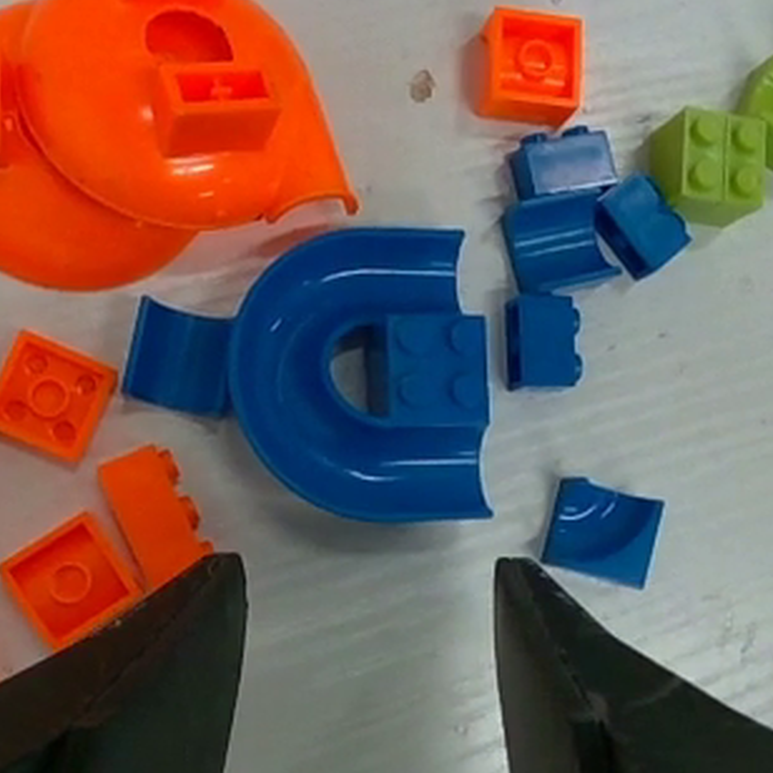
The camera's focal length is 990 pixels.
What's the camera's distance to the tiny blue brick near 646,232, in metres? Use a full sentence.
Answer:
The camera is separated from the tiny blue brick near 646,232 by 0.17 m.
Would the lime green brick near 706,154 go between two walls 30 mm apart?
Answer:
yes
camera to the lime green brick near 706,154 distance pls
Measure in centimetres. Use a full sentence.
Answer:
The camera is separated from the lime green brick near 706,154 by 17 cm.
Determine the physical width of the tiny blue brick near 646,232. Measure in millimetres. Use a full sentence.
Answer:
The estimated width of the tiny blue brick near 646,232 is 12 mm.
